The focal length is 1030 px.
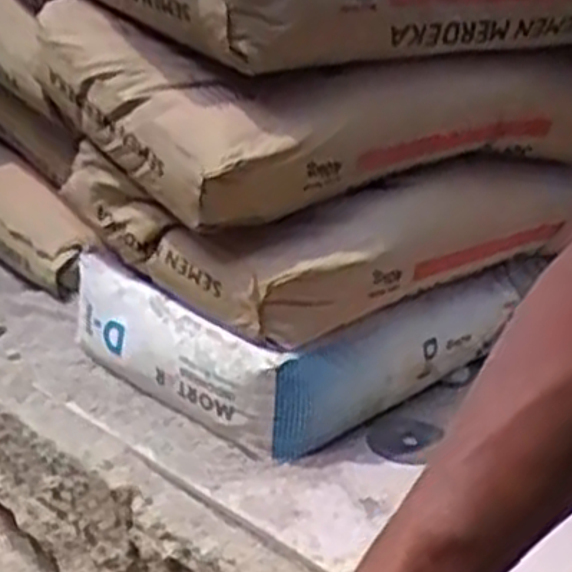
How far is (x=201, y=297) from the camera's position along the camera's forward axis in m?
1.009

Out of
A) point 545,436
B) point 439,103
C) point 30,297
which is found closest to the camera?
point 545,436

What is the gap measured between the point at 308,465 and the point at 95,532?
0.237 metres

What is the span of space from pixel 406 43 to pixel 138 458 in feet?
1.581

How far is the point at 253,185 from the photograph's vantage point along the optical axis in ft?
3.025

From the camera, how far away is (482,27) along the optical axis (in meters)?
1.048

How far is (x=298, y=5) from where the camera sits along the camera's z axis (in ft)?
2.973

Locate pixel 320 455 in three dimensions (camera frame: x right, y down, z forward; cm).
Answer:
(3.4, 16.5, 102.1)

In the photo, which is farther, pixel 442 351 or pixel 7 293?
pixel 7 293

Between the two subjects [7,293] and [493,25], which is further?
[7,293]

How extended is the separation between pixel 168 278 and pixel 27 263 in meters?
0.338

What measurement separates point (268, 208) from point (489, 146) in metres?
0.290

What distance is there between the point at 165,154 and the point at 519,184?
41.8 cm

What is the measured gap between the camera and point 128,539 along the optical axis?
1027mm

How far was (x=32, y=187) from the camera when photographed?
1.329 m

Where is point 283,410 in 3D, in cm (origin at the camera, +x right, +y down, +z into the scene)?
(-0.2, 11.7, 97.8)

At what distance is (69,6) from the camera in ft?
3.496

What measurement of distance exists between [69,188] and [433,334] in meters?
0.416

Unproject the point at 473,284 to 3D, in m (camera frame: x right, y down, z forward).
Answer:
(0.210, -0.002, 1.152)

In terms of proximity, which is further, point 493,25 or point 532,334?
point 493,25

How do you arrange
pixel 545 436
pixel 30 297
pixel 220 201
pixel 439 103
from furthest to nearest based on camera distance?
1. pixel 30 297
2. pixel 439 103
3. pixel 220 201
4. pixel 545 436

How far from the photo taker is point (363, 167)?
0.996 meters

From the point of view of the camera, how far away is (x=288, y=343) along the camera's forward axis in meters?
0.964
